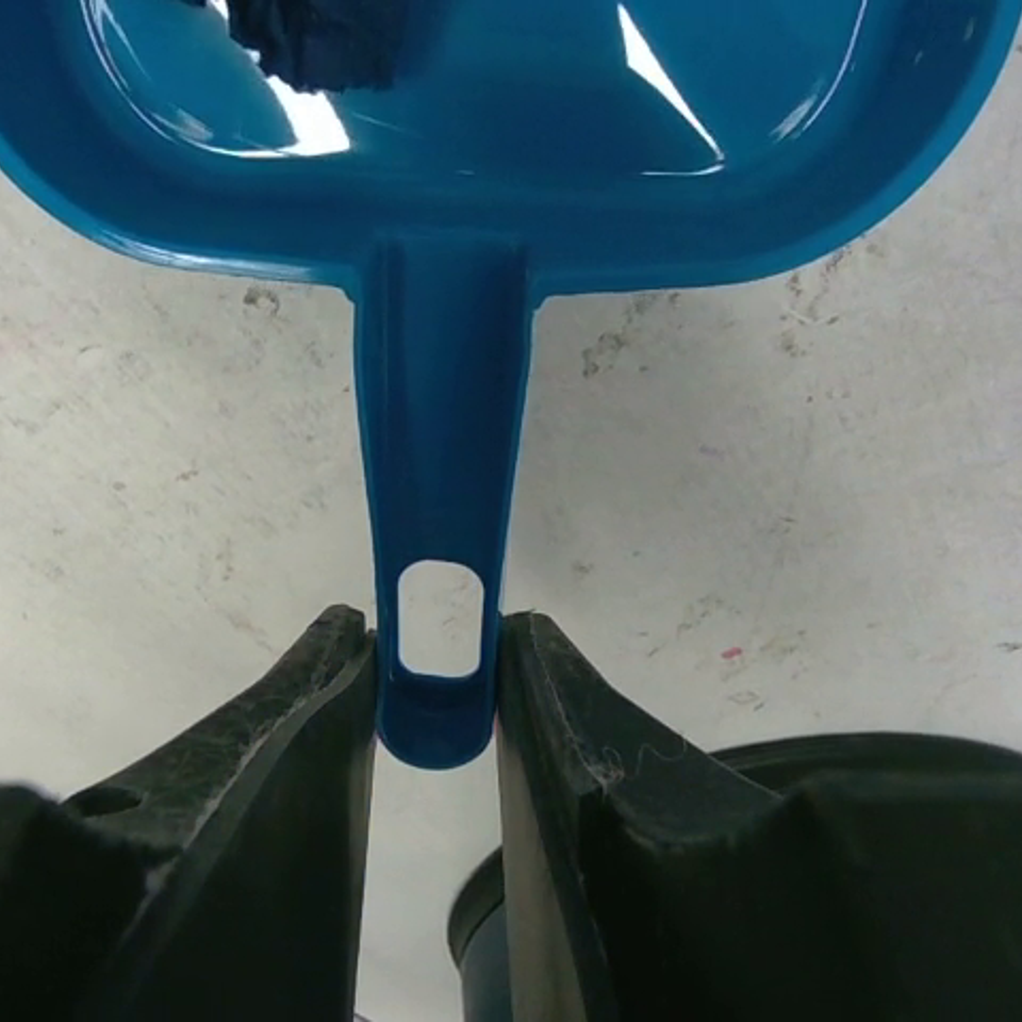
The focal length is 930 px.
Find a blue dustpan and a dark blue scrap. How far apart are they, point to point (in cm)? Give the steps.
Blue dustpan: pixel (637, 143), depth ≈ 11.8 cm
Dark blue scrap: pixel (324, 43), depth ≈ 11.3 cm
Offset in the image plane ≈ 4.1 cm
Depth offset = 11.8 - 11.3 = 0.5 cm
Straight-line distance = sqrt(offset in the image plane^2 + depth offset^2) = sqrt(4.1^2 + 0.5^2) = 4.1 cm
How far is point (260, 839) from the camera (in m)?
0.064
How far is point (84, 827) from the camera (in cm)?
4.1
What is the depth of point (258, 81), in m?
0.117
